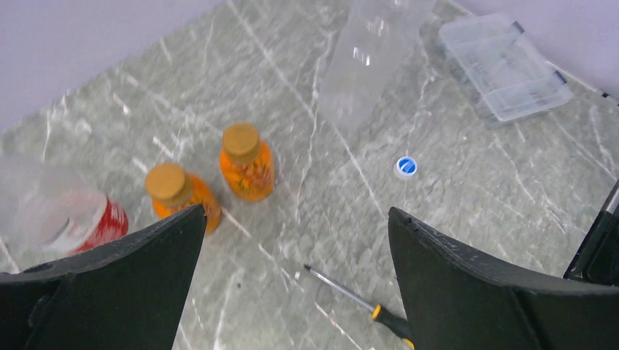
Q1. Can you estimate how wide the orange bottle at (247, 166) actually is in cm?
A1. 6.0 cm

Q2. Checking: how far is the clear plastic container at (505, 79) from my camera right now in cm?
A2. 50.1 cm

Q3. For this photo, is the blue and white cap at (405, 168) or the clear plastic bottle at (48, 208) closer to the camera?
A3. The clear plastic bottle

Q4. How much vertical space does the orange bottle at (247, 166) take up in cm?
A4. 11.8 cm

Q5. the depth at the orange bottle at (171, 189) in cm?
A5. 30.7 cm

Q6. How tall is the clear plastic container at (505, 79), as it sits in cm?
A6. 4.7 cm

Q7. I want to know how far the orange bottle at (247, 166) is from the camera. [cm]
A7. 35.2 cm

